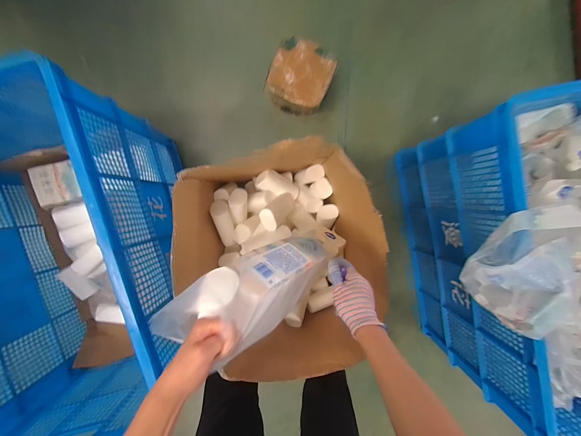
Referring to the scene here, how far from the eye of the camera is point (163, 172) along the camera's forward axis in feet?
2.69

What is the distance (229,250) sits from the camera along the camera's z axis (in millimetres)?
782

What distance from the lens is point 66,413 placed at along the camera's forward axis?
0.66 metres

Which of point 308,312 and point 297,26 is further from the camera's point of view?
point 297,26

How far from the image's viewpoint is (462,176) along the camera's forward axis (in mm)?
632

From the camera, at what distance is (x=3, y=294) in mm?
708

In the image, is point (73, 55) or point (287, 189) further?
point (73, 55)

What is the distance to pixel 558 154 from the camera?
1.945 ft

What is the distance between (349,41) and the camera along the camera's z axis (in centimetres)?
90.8

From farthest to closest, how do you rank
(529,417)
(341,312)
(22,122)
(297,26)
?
(297,26)
(22,122)
(529,417)
(341,312)

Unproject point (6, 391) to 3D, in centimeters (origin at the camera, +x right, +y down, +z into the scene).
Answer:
(-74.2, 45.3, 64.0)

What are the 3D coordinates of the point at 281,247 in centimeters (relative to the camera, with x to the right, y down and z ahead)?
(-1.9, 6.3, 51.7)

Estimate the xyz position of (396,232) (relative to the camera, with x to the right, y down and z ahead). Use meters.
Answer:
(0.437, 0.060, 1.011)

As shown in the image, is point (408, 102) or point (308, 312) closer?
point (308, 312)

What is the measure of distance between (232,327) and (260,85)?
35.87 inches

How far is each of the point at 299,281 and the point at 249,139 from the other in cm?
71.3

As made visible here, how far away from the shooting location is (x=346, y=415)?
547mm

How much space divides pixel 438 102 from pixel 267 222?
2.784 feet

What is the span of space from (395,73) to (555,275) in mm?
805

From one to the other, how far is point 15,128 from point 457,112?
1.49 metres

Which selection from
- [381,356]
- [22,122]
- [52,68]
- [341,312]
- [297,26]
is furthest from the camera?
[297,26]

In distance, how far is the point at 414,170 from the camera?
0.84m

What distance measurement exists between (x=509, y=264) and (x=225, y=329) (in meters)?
0.52
